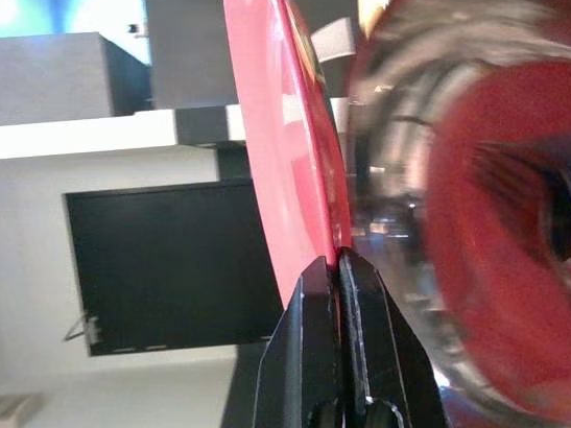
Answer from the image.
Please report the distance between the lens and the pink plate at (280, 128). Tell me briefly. The depth of the pink plate at (280, 128) is 8.1 in.
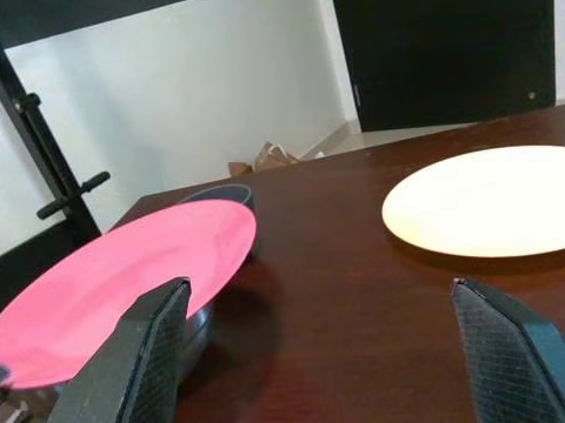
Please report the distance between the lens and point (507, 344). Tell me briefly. The depth of point (507, 344) is 3.3 in.
